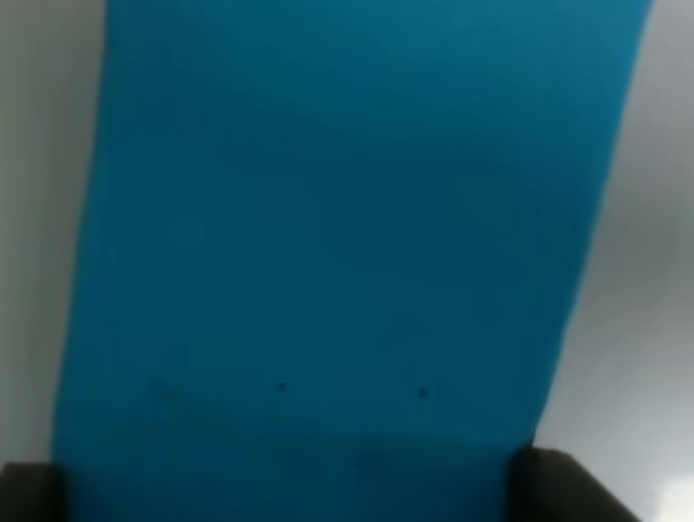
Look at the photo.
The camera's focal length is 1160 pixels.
By my estimate, the teal eraser near <366, 159> is 0.11 m from the camera.
The range from the camera to the point at <679, 486> is 0.13 m.
The distance from the camera to the point at <528, 482> comes out to 0.11 m.
From the viewpoint of this photo, the point at <480, 261> is 0.11 m away.
Along the camera's viewing axis, the point at <598, 66> is 0.11 m out.
